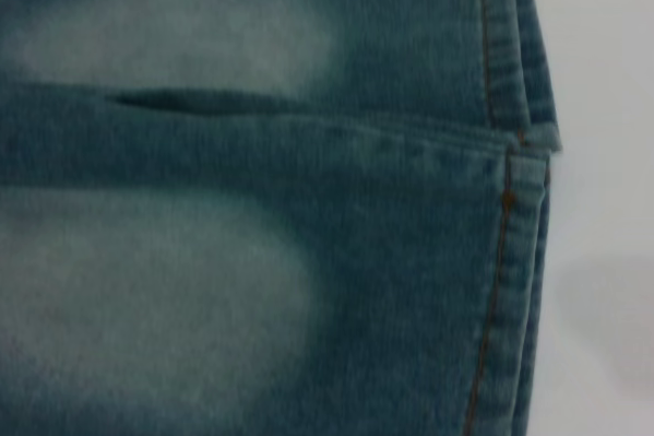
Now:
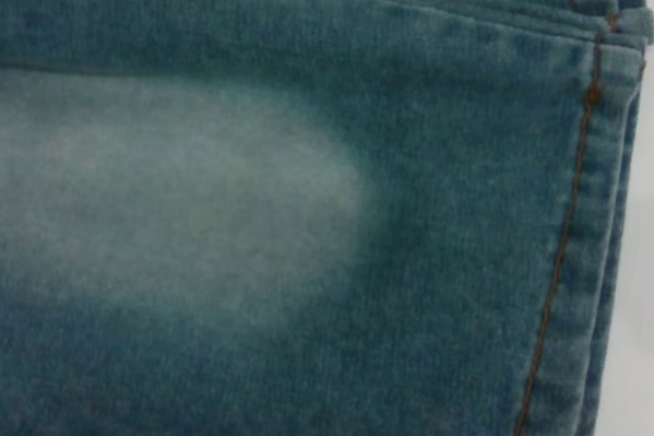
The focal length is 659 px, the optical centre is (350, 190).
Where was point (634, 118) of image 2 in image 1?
[546, 215]
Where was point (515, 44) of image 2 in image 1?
[439, 157]
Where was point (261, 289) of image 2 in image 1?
[219, 382]
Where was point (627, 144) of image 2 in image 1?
[540, 239]
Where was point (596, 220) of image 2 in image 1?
[515, 308]
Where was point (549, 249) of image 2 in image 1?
[475, 336]
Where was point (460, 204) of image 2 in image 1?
[397, 298]
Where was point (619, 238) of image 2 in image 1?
[536, 325]
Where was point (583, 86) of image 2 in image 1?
[498, 192]
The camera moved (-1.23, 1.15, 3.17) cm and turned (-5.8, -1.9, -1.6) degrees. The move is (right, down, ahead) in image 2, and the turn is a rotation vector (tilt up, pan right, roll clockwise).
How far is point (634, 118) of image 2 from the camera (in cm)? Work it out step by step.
Same point in image 1: (546, 215)
Lens distortion: small
Corrected for the turn = (546, 215) rotated by (5.8, 1.9, 1.6) degrees = (570, 154)
Disparity in x = 570 - 634 = -64 px
Pixels from centre = 570 - 350 = 220 px
Depth = (focal length * move right - pixels from centre * move ahead) / disparity = (659 * (-1.23) - 220 * 3.17) / (-64) = (-810.57 - 697.4) / (-64) = -1507.97 / (-64) = 23.6 cm
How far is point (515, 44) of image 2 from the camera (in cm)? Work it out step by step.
Same point in image 1: (439, 157)
Lens distortion: small
Corrected for the turn = (439, 157) rotated by (5.8, 1.9, 1.6) degrees = (464, 92)
Disparity in x = 464 - 515 = -51 px
Pixels from centre = 464 - 350 = 114 px
Depth = (focal length * move right - pixels from centre * move ahead) / disparity = (659 * (-1.23) - 114 * 3.17) / (-51) = (-810.57 - 361.38) / (-51) = -1171.95 / (-51) = 23.0 cm
